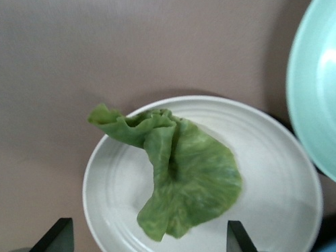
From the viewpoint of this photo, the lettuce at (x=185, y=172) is 0.218m away.
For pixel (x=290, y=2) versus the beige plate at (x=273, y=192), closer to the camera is pixel (x=290, y=2).
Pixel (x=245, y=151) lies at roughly 0.213m from the camera.
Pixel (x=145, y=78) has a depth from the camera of 0.219m.
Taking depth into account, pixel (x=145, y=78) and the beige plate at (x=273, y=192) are 0.144m apart.
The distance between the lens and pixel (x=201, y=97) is 0.190m.
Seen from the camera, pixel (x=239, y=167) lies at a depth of 0.220m.
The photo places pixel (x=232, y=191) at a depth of 0.221m.
